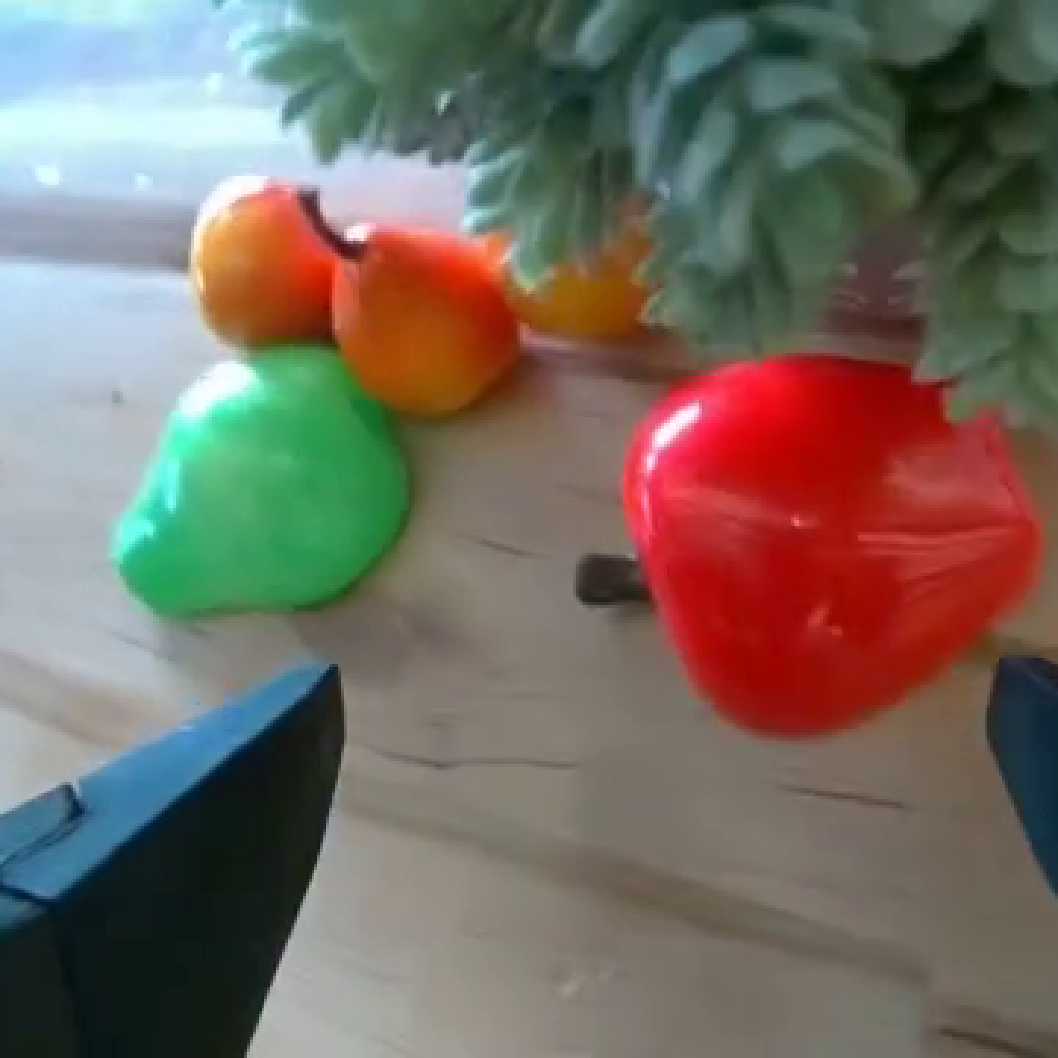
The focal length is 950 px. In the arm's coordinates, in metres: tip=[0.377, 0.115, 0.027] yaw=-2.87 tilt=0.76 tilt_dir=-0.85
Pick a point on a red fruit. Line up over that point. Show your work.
Red fruit: pixel (833, 527)
Spot straight below the gripper: (728, 707)
Offset right in the picture ≈ 0.016 m
Offset up in the picture ≈ 0.020 m
Picture right, in the arm's axes = (cos(yaw), sin(yaw)) = (cos(-2.87), sin(-2.87)) = (-0.963, -0.268)
Picture up, in the arm's axes = (-sin(yaw), cos(yaw)) = (0.268, -0.963)
Move = offset right * picture right + offset up * picture up = 0.016 * (-0.963, -0.268) + 0.020 * (0.268, -0.963) = (-0.010, -0.024) m
Goal = tip + move = (0.377, 0.115) + (-0.010, -0.024) = (0.367, 0.091) m
Length of the move = sqrt((-0.010)^2 + (-0.024)^2) = 0.026 m
Lined up before moving (within 0.02 m)? 0.026 >= 0.02, so no
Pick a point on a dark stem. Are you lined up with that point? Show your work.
Dark stem: pixel (336, 239)
Spot straight below the gripper: (728, 707)
Offset right in the picture ≈ -0.061 m
Offset up in the picture ≈ 0.079 m
Picture right, in the arm's axes = (cos(yaw), sin(yaw)) = (cos(-2.87), sin(-2.87)) = (-0.963, -0.268)
Picture up, in the arm's axes = (-sin(yaw), cos(yaw)) = (0.268, -0.963)
Move = offset right * picture right + offset up * picture up = -0.061 * (-0.963, -0.268) + 0.079 * (0.268, -0.963) = (0.080, -0.060) m
Goal = tip + move = (0.377, 0.115) + (0.080, -0.060) = (0.457, 0.055) m
Length of the move = sqrt(0.080^2 + (-0.060)^2) = 0.100 m
Lined up (within 0.02 m)? 0.100 >= 0.02, so no
